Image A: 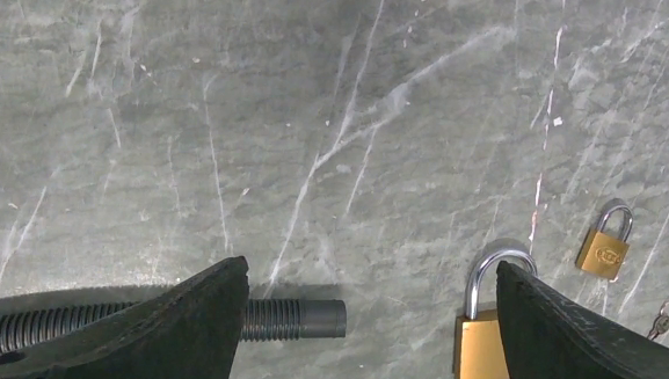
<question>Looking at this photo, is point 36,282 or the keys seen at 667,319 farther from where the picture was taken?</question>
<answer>The keys seen at 667,319.</answer>
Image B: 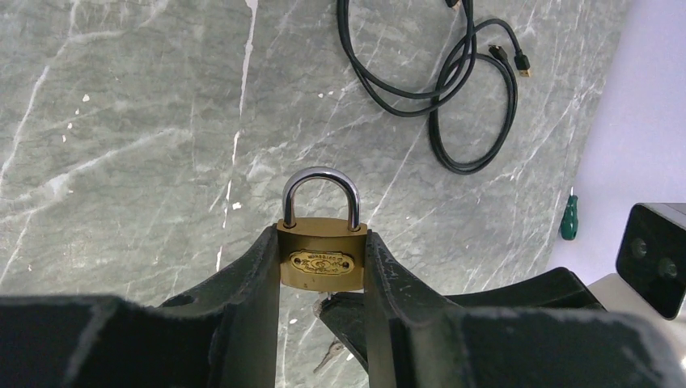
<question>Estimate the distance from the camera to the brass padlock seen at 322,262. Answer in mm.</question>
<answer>139 mm.</answer>
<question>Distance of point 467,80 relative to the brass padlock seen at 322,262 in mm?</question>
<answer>349 mm.</answer>
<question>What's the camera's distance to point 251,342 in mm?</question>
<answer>85 mm.</answer>
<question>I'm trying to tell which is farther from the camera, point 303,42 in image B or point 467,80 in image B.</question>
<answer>Point 467,80 in image B.</answer>
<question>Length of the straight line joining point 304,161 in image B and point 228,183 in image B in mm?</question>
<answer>71 mm.</answer>
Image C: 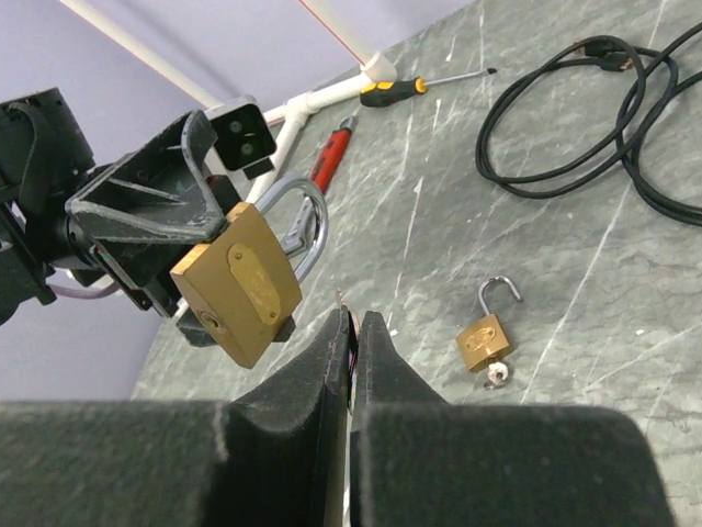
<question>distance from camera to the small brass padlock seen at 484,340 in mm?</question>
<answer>346 mm.</answer>
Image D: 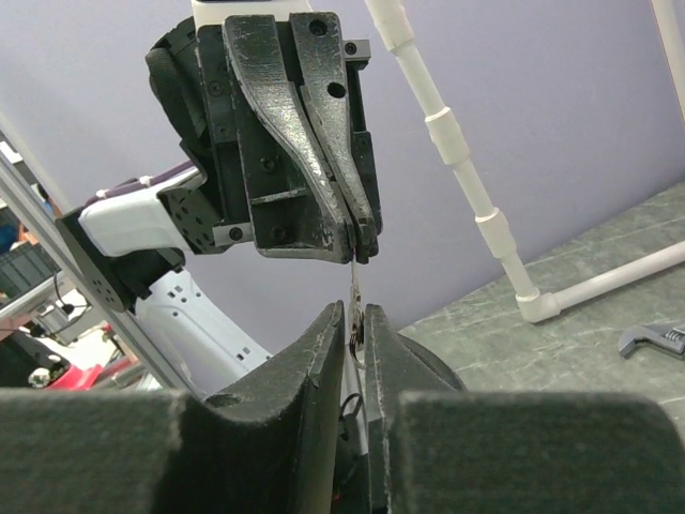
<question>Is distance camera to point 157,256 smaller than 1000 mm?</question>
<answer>Yep.</answer>
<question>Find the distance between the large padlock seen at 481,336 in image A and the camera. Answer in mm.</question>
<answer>339 mm.</answer>
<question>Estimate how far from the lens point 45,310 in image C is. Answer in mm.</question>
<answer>710 mm.</answer>
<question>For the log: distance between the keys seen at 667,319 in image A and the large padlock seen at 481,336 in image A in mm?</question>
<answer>194 mm.</answer>
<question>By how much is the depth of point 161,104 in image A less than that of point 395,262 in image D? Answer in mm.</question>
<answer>536 mm.</answer>
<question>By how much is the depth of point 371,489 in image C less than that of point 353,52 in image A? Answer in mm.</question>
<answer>268 mm.</answer>
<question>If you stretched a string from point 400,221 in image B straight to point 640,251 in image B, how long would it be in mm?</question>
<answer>254 mm.</answer>
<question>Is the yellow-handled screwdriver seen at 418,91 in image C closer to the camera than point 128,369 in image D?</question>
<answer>Yep.</answer>
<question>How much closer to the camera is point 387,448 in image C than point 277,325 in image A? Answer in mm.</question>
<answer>263 mm.</answer>
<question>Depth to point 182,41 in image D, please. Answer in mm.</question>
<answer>267 mm.</answer>
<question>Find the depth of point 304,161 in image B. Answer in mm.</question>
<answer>320 mm.</answer>
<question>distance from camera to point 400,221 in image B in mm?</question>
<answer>407 mm.</answer>
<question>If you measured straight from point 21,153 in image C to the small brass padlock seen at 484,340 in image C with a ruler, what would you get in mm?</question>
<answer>337 mm.</answer>
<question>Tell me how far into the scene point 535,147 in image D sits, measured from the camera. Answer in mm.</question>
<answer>762 mm.</answer>
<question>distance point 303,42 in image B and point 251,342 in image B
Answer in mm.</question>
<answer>264 mm.</answer>
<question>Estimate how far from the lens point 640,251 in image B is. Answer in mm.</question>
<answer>164 mm.</answer>
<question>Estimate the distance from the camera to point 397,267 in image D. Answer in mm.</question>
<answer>820 mm.</answer>
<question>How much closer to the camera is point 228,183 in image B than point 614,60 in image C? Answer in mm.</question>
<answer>100 mm.</answer>
